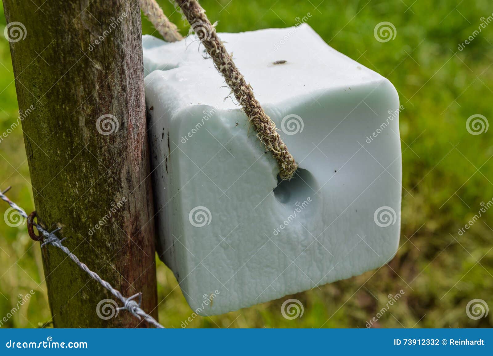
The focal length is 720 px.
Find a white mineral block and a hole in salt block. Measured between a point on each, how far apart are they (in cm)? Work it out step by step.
White mineral block: pixel (242, 178), depth ≈ 54.5 cm
Hole in salt block: pixel (297, 189), depth ≈ 59.0 cm
Gap in the image plane ≈ 4.6 cm
Depth gap = 59.0 − 54.5 = 4.5 cm
Total distance = √(gap in the image plane² + depth gap²) = √(4.6² + 4.5²) = 6.4 cm
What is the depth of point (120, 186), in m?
0.54
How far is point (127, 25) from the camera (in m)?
0.50
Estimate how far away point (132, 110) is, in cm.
53.1
